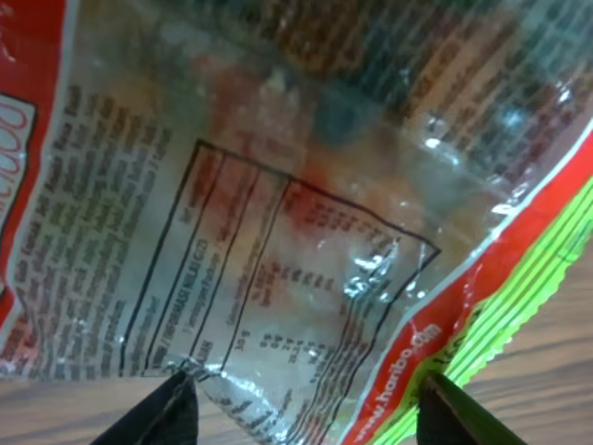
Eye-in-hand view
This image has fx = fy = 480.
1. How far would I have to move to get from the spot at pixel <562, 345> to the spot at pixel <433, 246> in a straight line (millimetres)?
About 86 millimetres
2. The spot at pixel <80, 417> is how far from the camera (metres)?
About 0.142 metres
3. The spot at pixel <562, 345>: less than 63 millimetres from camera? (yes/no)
No
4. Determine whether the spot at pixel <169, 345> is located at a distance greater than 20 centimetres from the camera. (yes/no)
No
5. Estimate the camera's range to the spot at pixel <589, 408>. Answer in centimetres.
About 16.3 centimetres
